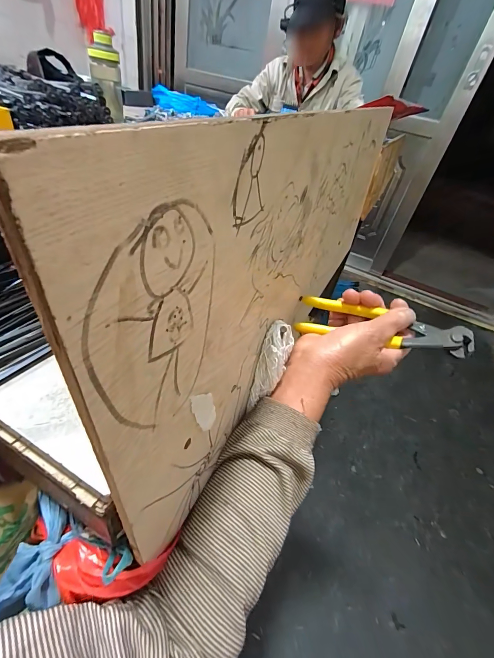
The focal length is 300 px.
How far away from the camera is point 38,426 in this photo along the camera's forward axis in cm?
16.2

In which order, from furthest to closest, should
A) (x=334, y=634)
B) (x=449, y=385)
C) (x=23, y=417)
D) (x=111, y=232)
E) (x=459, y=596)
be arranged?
(x=449, y=385) > (x=459, y=596) > (x=334, y=634) > (x=23, y=417) > (x=111, y=232)

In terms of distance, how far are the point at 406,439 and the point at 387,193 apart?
1469 mm

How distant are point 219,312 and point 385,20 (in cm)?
204.3

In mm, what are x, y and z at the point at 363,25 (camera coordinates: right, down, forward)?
(566, -1484, 1460)

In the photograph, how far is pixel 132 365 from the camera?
0.105m

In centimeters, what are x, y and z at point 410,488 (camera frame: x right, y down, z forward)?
(50.4, 49.5, 97.0)

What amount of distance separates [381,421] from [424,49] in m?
1.751

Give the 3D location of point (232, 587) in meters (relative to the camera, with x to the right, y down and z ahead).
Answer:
(-0.011, 0.185, 0.223)

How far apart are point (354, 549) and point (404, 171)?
1.875m

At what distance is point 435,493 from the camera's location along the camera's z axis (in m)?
0.969

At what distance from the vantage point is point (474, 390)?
1334 mm

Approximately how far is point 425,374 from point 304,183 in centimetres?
142.8

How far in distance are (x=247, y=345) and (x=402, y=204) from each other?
204.4cm

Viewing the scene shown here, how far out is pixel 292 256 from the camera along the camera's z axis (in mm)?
256

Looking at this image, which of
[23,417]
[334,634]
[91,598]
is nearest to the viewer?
[23,417]

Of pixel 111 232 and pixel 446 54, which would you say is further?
pixel 446 54

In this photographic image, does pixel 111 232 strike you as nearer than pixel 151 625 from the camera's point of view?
Yes

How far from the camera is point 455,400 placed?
4.228 ft

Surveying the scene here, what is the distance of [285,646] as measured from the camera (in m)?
0.674

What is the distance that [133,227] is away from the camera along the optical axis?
0.082m

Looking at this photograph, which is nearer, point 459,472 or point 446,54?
point 459,472

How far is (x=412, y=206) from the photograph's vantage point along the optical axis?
6.098ft
